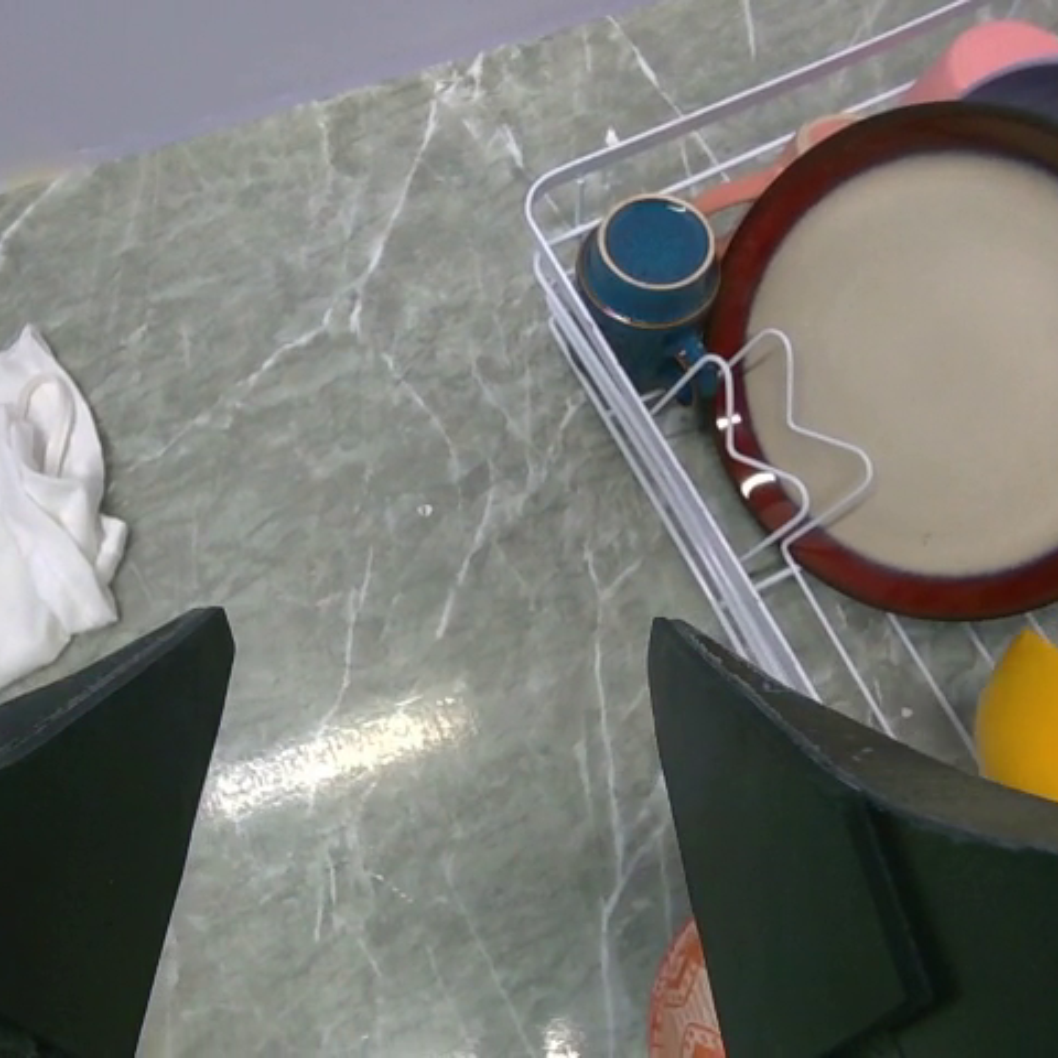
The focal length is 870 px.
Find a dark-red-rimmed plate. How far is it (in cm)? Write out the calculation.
Position in the image: (962, 263)
Edges: (943, 104), (943, 618)
Size in pixels = 618 - 104 = 514 px
Physical size ≈ 19.8 cm
Distance = focal length · physical size / size in pixels = 870 · 19.8 / 514 = 33.5 cm
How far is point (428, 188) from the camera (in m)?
0.50
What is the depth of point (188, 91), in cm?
49.4
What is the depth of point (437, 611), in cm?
43.4
